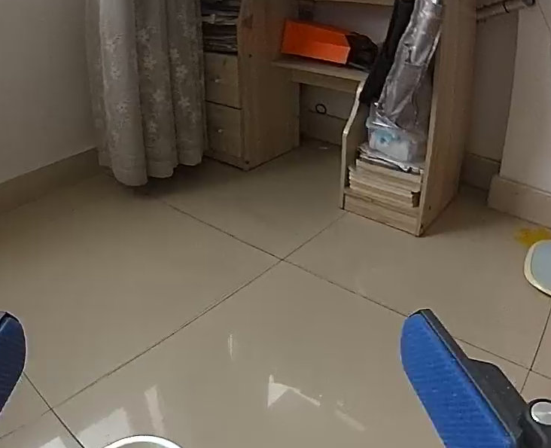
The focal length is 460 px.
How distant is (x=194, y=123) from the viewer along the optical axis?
52.24 inches

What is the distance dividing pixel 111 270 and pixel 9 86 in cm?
63.0

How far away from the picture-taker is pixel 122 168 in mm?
1239

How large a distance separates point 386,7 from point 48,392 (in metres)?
1.279

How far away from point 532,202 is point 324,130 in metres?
0.790

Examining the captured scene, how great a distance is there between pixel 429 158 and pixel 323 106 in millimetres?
691

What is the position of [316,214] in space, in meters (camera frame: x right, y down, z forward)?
(0.108, -0.023, 1.220)

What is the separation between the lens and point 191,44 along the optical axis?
122.5 centimetres

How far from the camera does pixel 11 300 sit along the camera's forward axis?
0.883m

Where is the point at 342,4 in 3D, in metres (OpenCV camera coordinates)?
(0.224, -0.671, 1.314)

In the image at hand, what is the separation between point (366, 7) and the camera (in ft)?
4.166

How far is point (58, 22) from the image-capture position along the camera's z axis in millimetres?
1154

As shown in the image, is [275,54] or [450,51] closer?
[450,51]

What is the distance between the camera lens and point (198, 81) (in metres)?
1.289

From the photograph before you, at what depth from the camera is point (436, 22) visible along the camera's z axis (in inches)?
32.96

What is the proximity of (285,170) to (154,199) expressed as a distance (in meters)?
0.425

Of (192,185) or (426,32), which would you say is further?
(192,185)

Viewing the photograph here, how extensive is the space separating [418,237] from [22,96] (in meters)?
1.149

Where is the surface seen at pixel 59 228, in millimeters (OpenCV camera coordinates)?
(-570, 18, 1142)

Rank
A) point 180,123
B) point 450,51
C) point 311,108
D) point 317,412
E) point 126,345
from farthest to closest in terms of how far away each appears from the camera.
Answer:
point 311,108
point 180,123
point 450,51
point 126,345
point 317,412

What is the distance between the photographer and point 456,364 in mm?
92

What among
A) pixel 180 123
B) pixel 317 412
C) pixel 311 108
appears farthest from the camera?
pixel 311 108

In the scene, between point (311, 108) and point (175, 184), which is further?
point (311, 108)
